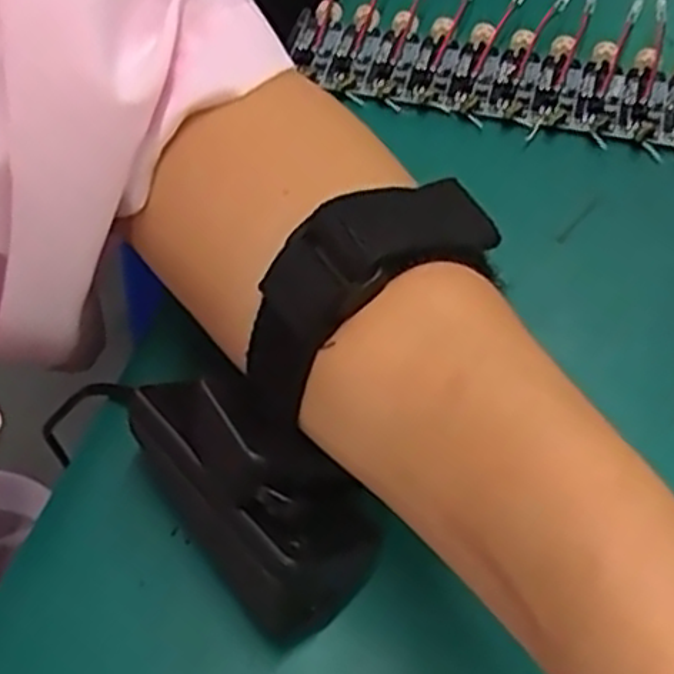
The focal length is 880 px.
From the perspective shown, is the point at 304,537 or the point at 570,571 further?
the point at 304,537

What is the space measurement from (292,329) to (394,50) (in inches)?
7.70

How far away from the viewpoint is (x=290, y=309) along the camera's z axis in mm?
191

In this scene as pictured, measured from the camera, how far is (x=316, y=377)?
187 millimetres

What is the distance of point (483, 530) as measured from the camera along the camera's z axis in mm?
154

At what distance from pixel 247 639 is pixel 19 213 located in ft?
0.383

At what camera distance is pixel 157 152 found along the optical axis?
0.731 feet

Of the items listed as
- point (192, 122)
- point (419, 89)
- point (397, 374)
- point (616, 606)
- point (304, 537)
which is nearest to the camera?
point (616, 606)

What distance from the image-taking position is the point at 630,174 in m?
0.318

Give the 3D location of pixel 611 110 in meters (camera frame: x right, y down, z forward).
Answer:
(0.101, -0.083, 0.327)

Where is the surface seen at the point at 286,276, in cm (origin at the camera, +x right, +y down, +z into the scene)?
(-1.1, -1.3, 19.4)

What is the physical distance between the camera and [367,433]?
0.174 m

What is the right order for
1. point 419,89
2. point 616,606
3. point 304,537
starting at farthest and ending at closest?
point 419,89 > point 304,537 > point 616,606

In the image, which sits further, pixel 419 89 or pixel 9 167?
pixel 419 89

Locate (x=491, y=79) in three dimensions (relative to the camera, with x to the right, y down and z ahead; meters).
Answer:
(0.059, -0.097, 0.336)

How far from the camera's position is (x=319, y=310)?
7.31 inches

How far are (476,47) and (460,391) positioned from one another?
227 millimetres

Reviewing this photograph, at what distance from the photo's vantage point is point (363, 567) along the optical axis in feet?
0.689

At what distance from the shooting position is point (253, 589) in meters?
0.208

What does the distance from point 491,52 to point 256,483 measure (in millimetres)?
222

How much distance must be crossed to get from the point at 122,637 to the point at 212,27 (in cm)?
15.4
